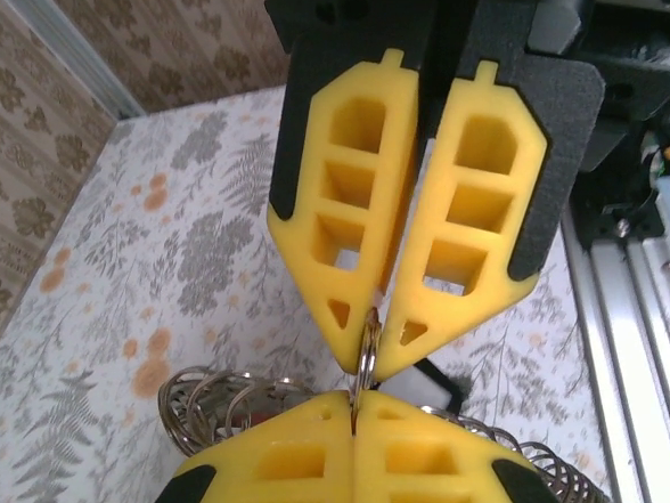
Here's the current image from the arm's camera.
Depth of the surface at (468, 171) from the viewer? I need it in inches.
Depth: 3.3 inches.

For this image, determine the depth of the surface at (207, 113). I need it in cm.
About 75.1 centimetres.

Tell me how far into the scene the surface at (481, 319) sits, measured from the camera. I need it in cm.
The surface at (481, 319) sits about 8.8 centimetres away.

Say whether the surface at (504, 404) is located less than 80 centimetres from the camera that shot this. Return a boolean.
True

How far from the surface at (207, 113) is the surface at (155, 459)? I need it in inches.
About 21.2 inches, straight-line.

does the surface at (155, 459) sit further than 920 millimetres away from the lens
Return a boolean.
False

